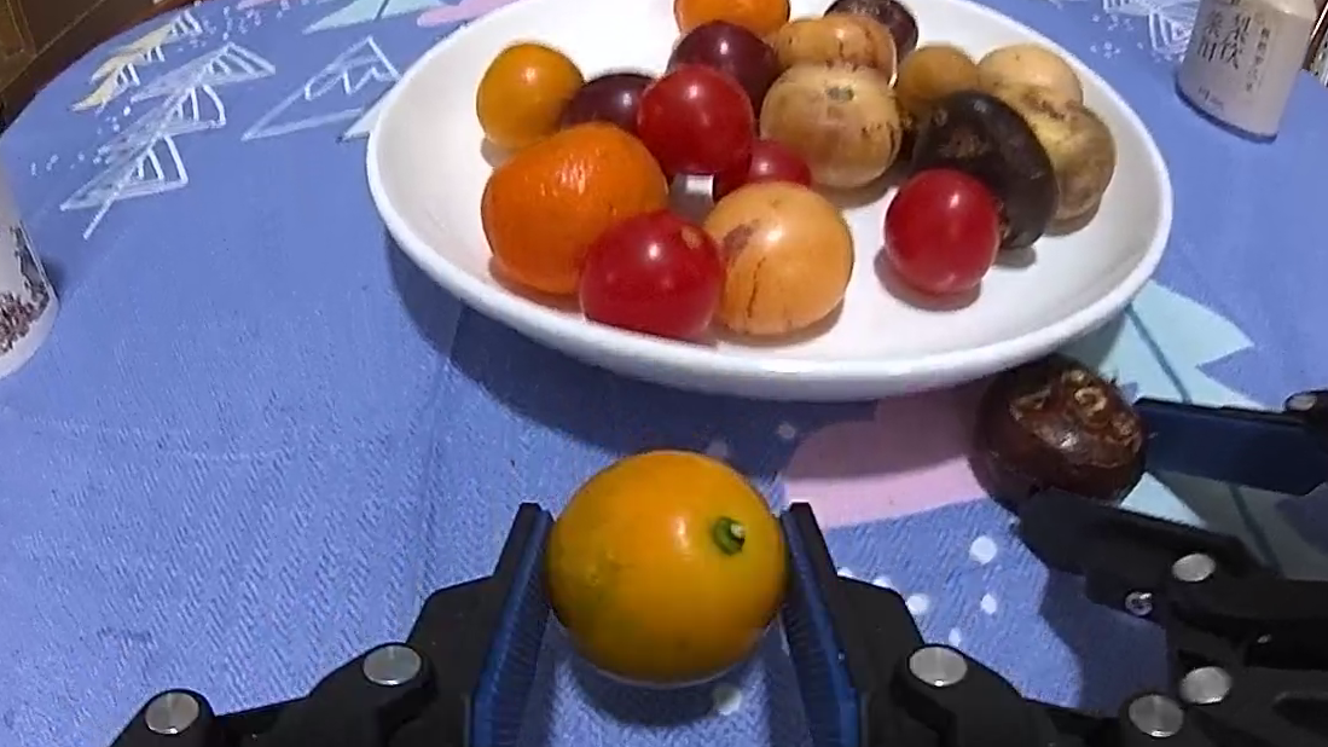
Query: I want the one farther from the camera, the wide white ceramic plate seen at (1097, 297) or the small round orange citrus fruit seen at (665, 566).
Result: The wide white ceramic plate.
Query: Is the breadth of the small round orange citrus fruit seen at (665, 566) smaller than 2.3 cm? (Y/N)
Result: N.
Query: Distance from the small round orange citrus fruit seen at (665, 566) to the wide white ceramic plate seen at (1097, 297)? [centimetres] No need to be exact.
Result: 12 cm.
